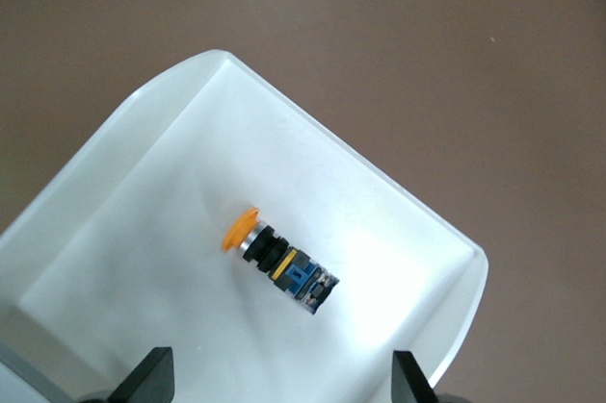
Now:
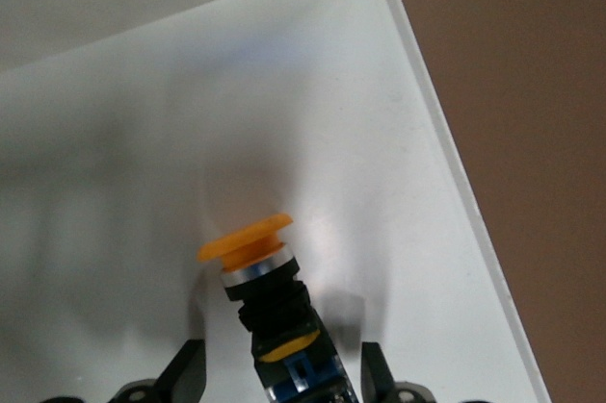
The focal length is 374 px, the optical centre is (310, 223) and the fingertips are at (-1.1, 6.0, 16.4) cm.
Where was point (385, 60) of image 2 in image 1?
[266, 105]
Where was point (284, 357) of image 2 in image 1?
[283, 270]
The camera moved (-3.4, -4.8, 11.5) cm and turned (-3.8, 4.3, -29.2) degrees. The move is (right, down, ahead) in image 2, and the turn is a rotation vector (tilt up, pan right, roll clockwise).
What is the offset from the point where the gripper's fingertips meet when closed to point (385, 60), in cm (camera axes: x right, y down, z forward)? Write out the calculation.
Match in image 1: (266, 105)
Lens distortion: small
Without the rotation = (266, 105) rotated by (3.8, -4.3, 29.2) degrees = (309, 64)
Parallax in x = 309 - 385 = -76 px
Pixels from centre = 309 - 310 = -1 px
Depth = (focal length * move right - pixels from centre * move ahead) / parallax = (374 * (-3.4) - (-1) * 11.5) / (-76) = (-1271.6 - (-11.5)) / (-76) = -1260.1 / (-76) = 16.6 cm
Right of the camera = (x - centre x) * depth / focal length = (385 - 310) * 16.6 / 374 = 3.3 cm
Down from the camera = (y - centre y) * depth / focal length = (60 - 223) * 16.6 / 374 = -7.2 cm
Offset = (right, down, depth) - fingertips = (3.3, -7.2, 16.6) - (-1.1, 6.0, 16.4) = (4.4, -13.2, 0.2) cm
Would closing now pinch that exact spot? no
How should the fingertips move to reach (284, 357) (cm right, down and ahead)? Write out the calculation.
Match in image 1: (283, 270)
Lens distortion: small
Without the rotation = (283, 270) rotated by (3.8, -4.3, 29.2) degrees = (242, 220)
Parallax in y = 220 - 357 = -137 px
Pixels from centre = 220 - 223 = -3 px
Depth = (focal length * move down - pixels from centre * move ahead) / parallax = (374 * (-4.8) - (-3) * 11.5) / (-137) = (-1795.2 - (-34.5)) / (-137) = -1760.7 / (-137) = 12.9 cm
Right of the camera = (x - centre x) * depth / focal length = (284 - 310) * 12.9 / 374 = -0.9 cm
Down from the camera = (y - centre y) * depth / focal length = (357 - 223) * 12.9 / 374 = 4.6 cm
Offset = (right, down, depth) - fingertips = (-0.9, 4.6, 12.9) - (-1.1, 6.0, 16.4) = (0.2, -1.4, -3.5) cm
Would closing now pinch that exact spot? maybe
